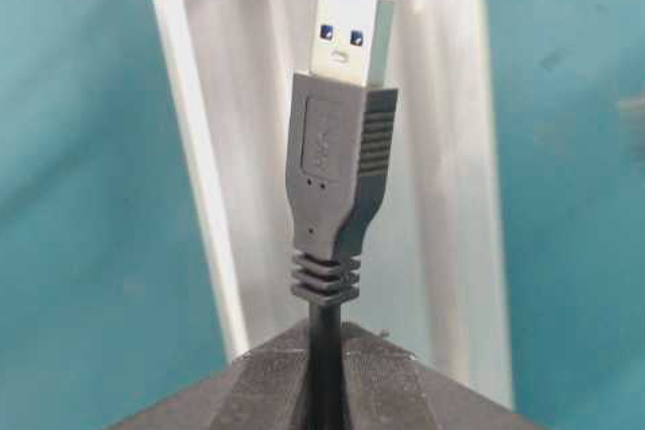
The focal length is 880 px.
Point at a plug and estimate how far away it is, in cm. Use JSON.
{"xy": [341, 123], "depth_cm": 13.3}
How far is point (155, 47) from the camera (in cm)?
18.1
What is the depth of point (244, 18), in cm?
17.8
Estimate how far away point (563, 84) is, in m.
0.210
